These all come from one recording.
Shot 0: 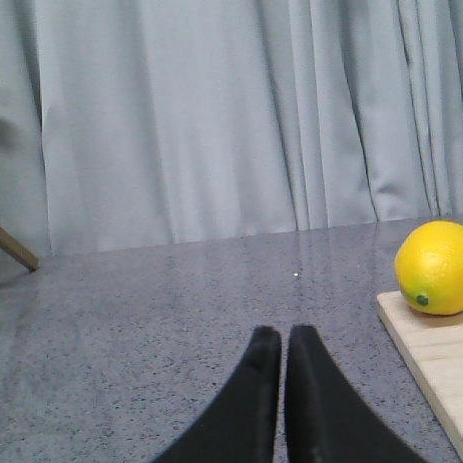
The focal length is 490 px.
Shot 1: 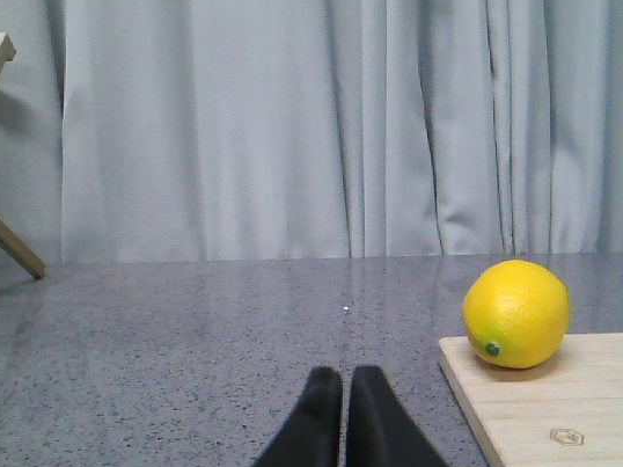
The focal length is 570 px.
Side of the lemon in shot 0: right.
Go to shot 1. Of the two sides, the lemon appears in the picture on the right.
